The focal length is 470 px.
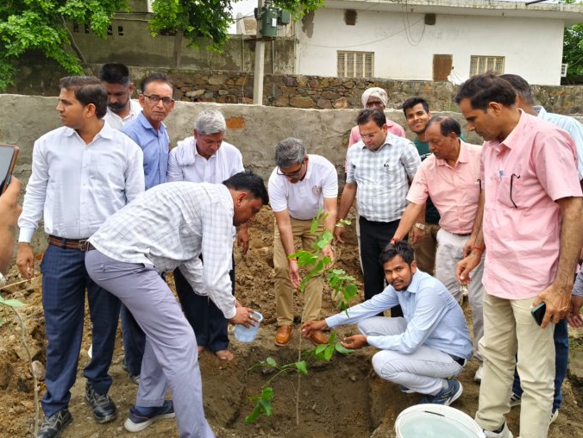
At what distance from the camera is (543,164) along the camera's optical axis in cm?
210

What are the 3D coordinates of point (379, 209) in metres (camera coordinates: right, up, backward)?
(0.67, 0.08, -3.56)

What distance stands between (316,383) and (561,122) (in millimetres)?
2443

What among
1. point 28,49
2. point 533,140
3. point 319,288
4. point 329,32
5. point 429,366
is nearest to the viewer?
point 533,140

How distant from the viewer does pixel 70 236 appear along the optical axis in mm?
2694

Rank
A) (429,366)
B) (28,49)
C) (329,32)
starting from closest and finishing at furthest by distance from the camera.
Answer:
(429,366), (28,49), (329,32)

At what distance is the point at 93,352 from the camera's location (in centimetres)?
287

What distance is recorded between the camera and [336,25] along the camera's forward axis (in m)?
14.7

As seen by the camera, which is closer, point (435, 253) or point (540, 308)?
point (540, 308)

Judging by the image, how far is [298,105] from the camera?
415 inches

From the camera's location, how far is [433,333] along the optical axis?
299 centimetres

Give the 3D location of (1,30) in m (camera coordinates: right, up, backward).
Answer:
(-5.51, 3.59, -8.98)

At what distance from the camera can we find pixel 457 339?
295 cm

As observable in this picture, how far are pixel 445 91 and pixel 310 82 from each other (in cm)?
300

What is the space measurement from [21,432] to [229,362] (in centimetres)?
134

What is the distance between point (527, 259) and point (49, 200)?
2.57 m

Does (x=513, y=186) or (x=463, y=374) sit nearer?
(x=513, y=186)

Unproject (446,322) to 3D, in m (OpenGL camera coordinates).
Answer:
(0.97, -0.64, -2.97)

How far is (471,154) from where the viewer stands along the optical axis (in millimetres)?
3164

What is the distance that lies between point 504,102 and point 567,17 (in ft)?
54.0

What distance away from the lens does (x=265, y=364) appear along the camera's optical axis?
3.56 meters

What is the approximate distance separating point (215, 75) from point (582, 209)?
30.5ft
